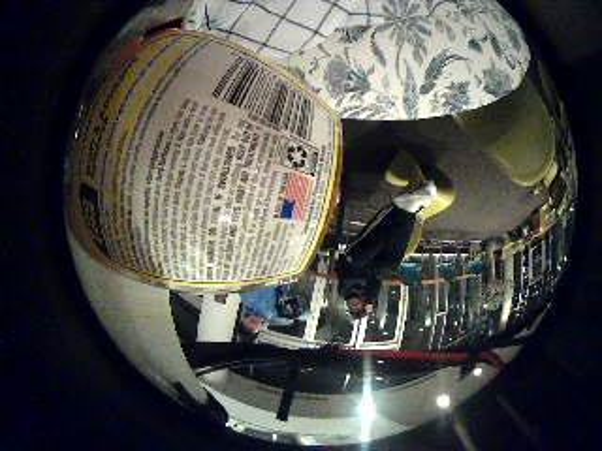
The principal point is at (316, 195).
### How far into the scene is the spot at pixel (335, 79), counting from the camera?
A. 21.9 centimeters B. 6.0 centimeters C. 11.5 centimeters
A

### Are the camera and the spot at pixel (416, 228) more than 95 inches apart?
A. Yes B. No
B

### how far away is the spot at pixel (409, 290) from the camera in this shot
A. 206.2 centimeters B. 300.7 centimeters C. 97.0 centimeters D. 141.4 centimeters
B

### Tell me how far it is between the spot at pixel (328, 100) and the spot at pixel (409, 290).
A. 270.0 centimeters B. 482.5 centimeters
B

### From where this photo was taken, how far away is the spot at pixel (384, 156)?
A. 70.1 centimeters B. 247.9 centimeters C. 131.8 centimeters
C

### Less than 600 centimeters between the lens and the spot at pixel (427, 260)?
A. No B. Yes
B

